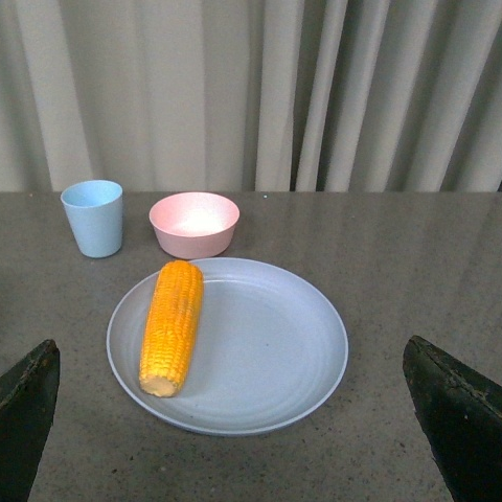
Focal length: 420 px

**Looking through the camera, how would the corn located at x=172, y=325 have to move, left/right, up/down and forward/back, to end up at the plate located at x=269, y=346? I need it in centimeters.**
Right 9.4 cm, down 2.6 cm and forward 3.3 cm

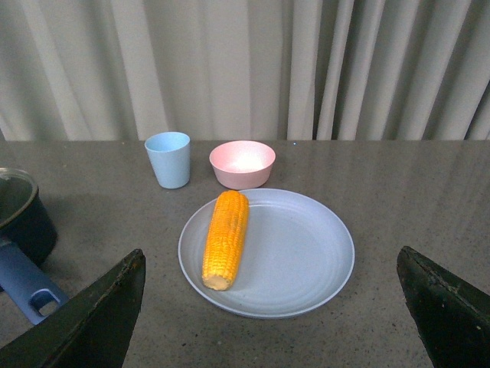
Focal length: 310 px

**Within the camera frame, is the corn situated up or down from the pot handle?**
Up

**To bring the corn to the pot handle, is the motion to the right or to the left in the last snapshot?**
Left

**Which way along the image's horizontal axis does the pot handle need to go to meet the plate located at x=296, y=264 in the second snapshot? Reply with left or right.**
Right

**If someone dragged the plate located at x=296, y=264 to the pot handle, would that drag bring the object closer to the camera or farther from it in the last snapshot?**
Closer

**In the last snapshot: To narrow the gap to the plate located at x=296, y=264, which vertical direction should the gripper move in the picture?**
Down

